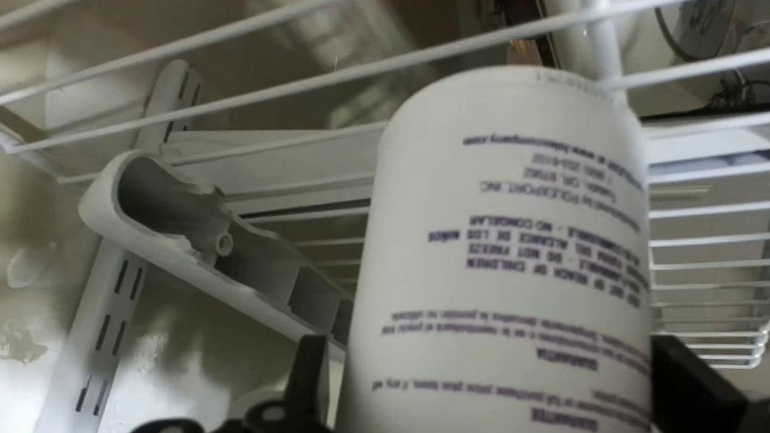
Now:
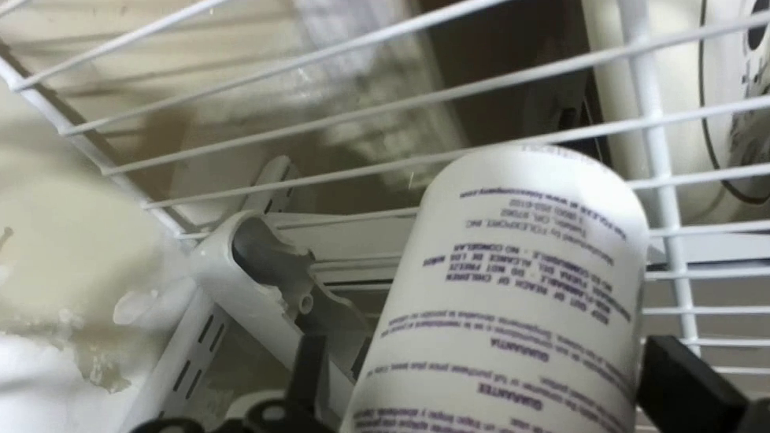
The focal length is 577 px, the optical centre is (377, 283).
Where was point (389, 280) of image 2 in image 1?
[314, 207]
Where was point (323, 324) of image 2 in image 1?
[249, 258]
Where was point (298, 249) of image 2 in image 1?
[202, 187]
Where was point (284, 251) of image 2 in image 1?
[186, 191]
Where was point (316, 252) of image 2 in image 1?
[225, 188]
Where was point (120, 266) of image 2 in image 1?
[1, 222]
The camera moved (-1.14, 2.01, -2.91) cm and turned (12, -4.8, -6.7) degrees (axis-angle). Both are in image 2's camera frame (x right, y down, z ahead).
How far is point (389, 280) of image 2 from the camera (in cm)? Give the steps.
In image 1: (314, 207)
Lens distortion: small
Without the rotation = (314, 207) rotated by (-12, 4.8, 6.7) degrees = (365, 324)
Parallax in y = 324 − 280 = 44 px
Pixels from centre = 324 − 283 = 41 px
Depth = (focal length × move down − pixels from centre × move ahead) ÷ parallax = (577 × 2.01 − 41 × (-2.91)) ÷ 44 = (1159.77 − (-119.31)) ÷ 44 = 1279.08 ÷ 44 = 29.1 cm
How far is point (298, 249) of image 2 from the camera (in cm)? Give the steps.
In image 1: (202, 187)
Lens distortion: small
Without the rotation = (202, 187) rotated by (-12, 4.8, 6.7) degrees = (261, 293)
Parallax in y = 293 − 249 = 44 px
Pixels from centre = 293 − 283 = 10 px
Depth = (focal length × move down − pixels from centre × move ahead) ÷ parallax = (577 × 2.01 − 10 × (-2.91)) ÷ 44 = (1159.77 − (-29.1)) ÷ 44 = 1188.87 ÷ 44 = 27.0 cm
